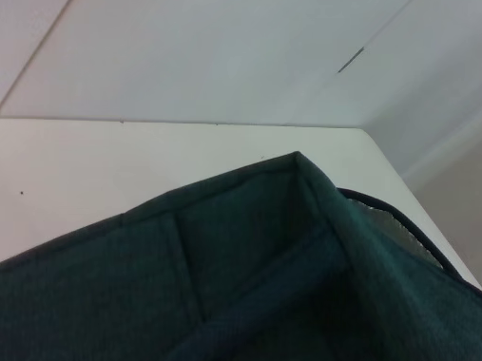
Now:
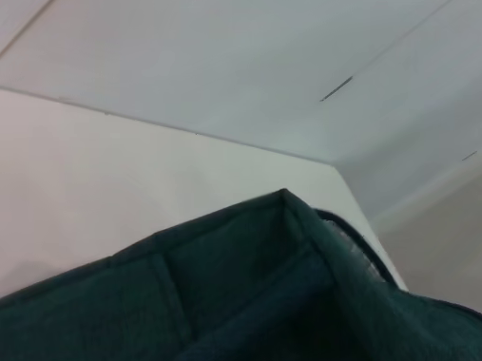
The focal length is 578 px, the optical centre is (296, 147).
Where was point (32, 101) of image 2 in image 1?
[52, 120]
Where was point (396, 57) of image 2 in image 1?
[409, 19]
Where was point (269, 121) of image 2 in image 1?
[287, 99]
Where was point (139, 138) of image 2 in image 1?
[159, 137]
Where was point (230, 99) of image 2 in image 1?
[244, 86]
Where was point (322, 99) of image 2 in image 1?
[338, 70]
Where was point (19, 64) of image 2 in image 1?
[32, 90]
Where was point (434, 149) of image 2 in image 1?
[465, 97]
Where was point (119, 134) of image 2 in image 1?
[139, 137]
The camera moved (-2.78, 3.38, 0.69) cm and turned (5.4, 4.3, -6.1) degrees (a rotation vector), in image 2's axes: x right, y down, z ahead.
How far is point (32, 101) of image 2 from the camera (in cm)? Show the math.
Same point in image 1: (52, 120)
Lens distortion: small
With the camera's turn undone = (52, 120) rotated by (-5.4, -4.3, 6.1) degrees = (1, 145)
Disparity in y = 145 - 101 = 44 px
Pixels from centre = 145 - 147 = -2 px
Depth = (focal length * move down - pixels from centre * move ahead) / disparity = (578 * 3.38 - (-2) * 0.69) / 44 = (1953.64 - (-1.38)) / 44 = 1955.02 / 44 = 44.4 cm
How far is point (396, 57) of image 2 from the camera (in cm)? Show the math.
Same point in image 1: (409, 19)
Lens distortion: small
With the camera's turn undone = (409, 19) rotated by (-5.4, -4.3, 6.1) degrees = (373, 86)
Disparity in y = 86 - 57 = 29 px
Pixels from centre = 86 - 147 = -61 px
Depth = (focal length * move down - pixels from centre * move ahead) / disparity = (578 * 3.38 - (-61) * 0.69) / 29 = (1953.64 - (-42.09)) / 29 = 1995.73 / 29 = 68.8 cm
